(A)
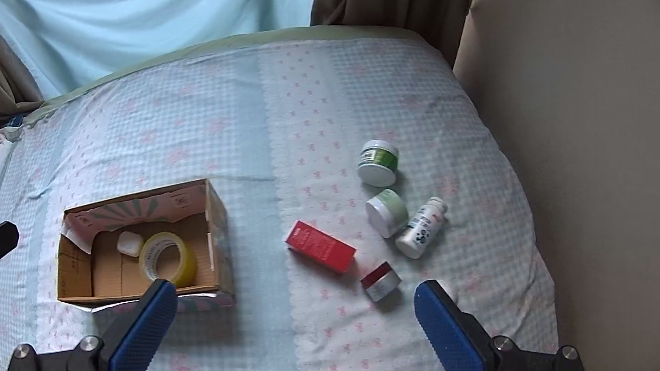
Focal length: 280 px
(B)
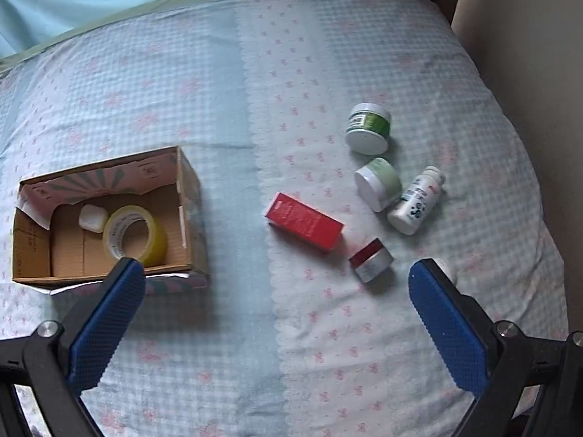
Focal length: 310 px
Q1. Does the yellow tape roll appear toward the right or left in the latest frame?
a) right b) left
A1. b)

